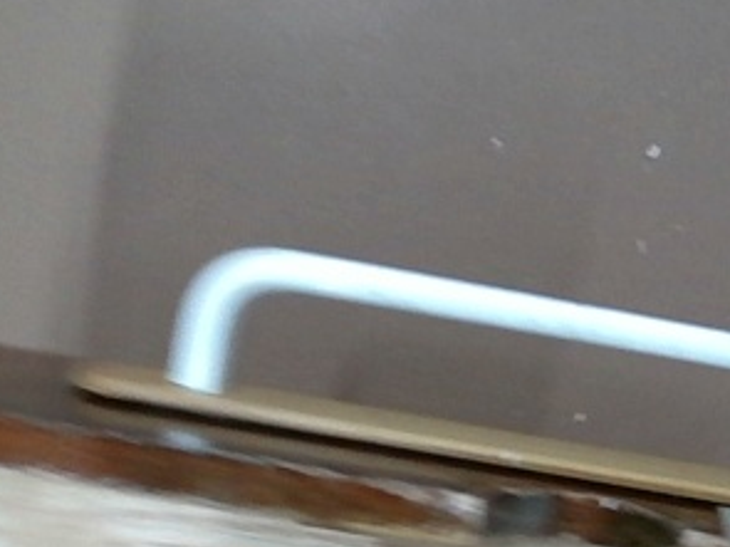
[request] How far does the surface at (439, 374) sit from the surface at (270, 511), in centimetres? No need to be exact. Answer in a sentence.
[reply] The 3D distance between the surface at (270, 511) and the surface at (439, 374) comes to 19 centimeters.
[request] Depth of the surface at (434, 340) from the viewer, in centimetres? No need to be exact. Answer in a sentence.
[reply] Measured from the camera, the surface at (434, 340) is 34 centimeters away.
[request] does the surface at (270, 511) sit closer to the lens than the surface at (639, 288) does
[reply] yes
[request] Can you tell how far the surface at (439, 374) is from the camera, in centimetres? No need to be exact. Answer in a sentence.
[reply] The camera is separated from the surface at (439, 374) by 34 centimeters.
[request] Please report the distance between the lens and the surface at (711, 53). Measure in centimetres. No need to be exact. Answer in a sentence.
[reply] From the viewpoint of this photo, the surface at (711, 53) is 33 centimeters away.
[request] Give me the range from the camera to the surface at (330, 441). Measure in centimetres. No need to be exact. Answer in a sentence.
[reply] The range from the camera to the surface at (330, 441) is 18 centimeters.
